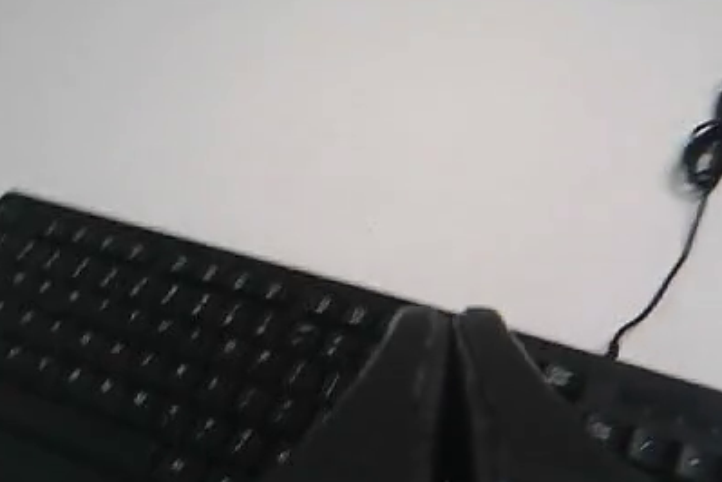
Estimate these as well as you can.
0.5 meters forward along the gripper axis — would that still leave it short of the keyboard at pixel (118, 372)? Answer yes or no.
No.

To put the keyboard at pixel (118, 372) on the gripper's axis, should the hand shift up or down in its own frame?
Go down.

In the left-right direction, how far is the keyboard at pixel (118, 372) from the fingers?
That's 14.5 centimeters left.

